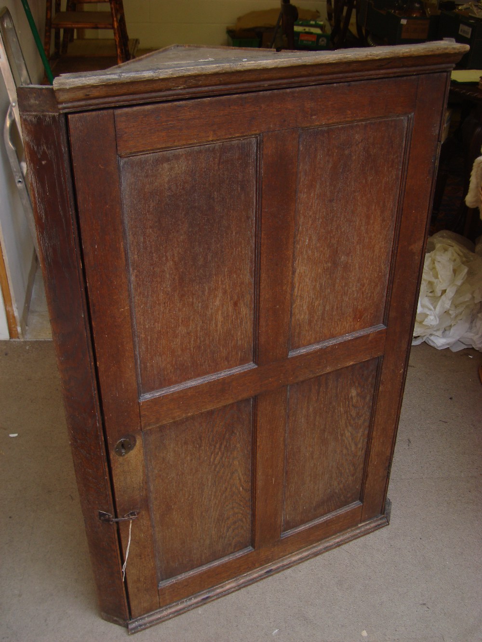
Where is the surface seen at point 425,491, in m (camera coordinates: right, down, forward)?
(0.60, 0.55, 2.14)

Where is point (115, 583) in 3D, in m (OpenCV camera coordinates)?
(-0.31, 0.64, 1.62)

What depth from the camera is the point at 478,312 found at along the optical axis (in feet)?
9.29

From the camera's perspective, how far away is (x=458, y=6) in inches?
191

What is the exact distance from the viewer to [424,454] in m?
2.29

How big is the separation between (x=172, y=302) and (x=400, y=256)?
0.56m

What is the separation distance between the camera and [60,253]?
1.19m

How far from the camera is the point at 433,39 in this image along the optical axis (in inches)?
184

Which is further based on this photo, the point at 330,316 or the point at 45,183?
the point at 330,316

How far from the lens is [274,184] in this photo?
1.31 meters

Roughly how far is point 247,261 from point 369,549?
1.04m

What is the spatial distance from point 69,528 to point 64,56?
3.32 metres

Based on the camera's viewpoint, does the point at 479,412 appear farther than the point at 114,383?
Yes

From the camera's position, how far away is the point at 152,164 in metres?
1.17

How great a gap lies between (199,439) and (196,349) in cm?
25

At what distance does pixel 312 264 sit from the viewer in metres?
1.45

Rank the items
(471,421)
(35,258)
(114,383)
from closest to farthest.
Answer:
1. (114,383)
2. (471,421)
3. (35,258)

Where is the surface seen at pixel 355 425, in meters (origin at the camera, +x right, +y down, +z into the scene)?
(0.30, 0.28, 1.76)

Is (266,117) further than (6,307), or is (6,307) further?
(6,307)

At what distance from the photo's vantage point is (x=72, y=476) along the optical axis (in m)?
2.18

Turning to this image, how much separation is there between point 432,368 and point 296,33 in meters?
3.76

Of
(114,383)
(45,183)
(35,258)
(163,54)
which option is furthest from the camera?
(35,258)

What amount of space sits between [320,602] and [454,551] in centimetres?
44
